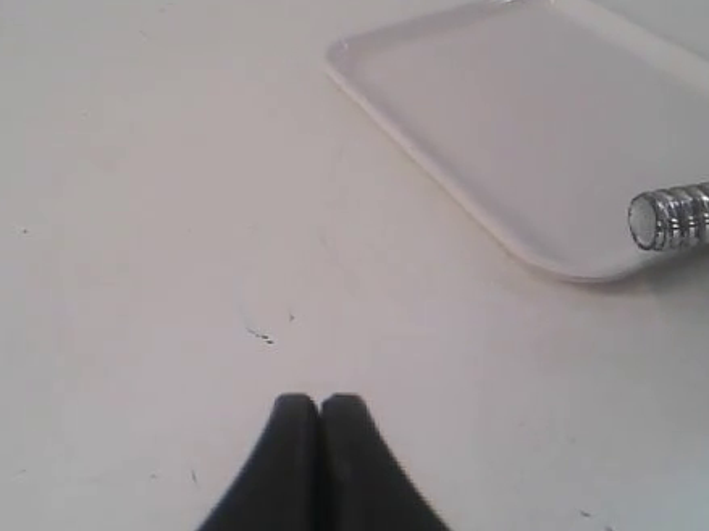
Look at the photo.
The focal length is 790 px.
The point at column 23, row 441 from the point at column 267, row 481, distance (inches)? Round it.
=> 9 inches
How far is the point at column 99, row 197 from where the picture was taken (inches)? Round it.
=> 16 inches
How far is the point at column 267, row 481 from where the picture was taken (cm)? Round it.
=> 9 centimetres
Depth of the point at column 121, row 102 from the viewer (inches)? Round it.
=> 19 inches
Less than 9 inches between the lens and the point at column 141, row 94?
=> No
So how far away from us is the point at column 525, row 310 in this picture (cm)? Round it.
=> 34 centimetres
